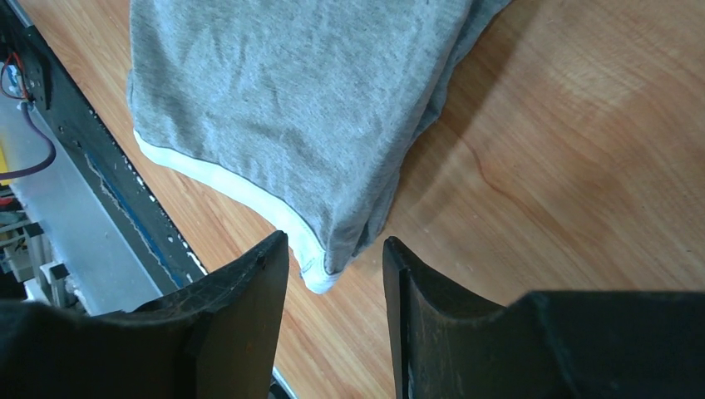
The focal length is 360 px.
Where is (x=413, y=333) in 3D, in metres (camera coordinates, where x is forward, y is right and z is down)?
(0.083, 0.015, 0.032)

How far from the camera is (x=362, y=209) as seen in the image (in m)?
0.151

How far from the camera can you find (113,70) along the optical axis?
30.1 centimetres

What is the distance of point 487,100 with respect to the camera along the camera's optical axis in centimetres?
12.8

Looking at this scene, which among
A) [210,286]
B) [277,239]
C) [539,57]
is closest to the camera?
[210,286]

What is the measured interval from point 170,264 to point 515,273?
339 millimetres

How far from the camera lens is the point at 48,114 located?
0.436 m

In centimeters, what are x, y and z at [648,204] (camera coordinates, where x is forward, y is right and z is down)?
(10.9, 9.3, 0.2)

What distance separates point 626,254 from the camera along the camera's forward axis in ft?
0.384

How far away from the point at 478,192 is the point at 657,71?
64 millimetres

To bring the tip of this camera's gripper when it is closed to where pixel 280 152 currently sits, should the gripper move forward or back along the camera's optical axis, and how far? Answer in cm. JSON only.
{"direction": "forward", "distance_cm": 3.4}

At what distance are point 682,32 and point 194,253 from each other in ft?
1.123

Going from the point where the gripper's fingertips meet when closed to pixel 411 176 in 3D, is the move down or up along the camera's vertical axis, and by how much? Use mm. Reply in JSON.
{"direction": "up", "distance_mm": 27}

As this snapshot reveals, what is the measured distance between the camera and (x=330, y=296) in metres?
0.221

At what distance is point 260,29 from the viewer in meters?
0.162

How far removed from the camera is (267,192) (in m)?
0.200

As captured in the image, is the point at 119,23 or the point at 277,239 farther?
the point at 119,23

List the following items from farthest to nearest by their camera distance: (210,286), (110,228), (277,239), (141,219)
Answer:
(110,228) > (141,219) > (277,239) > (210,286)

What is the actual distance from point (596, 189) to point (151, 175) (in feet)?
1.097

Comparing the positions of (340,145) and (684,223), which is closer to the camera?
(684,223)

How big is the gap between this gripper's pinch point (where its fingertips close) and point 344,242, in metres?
0.015

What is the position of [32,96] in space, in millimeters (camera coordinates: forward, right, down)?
(445, -399, -128)

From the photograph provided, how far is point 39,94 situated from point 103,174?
0.135 metres

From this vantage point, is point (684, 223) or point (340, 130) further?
point (340, 130)

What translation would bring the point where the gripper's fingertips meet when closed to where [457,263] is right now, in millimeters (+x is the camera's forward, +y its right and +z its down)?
(8, 54, 11)

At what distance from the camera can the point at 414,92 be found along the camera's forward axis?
0.118m

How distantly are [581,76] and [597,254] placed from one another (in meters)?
0.060
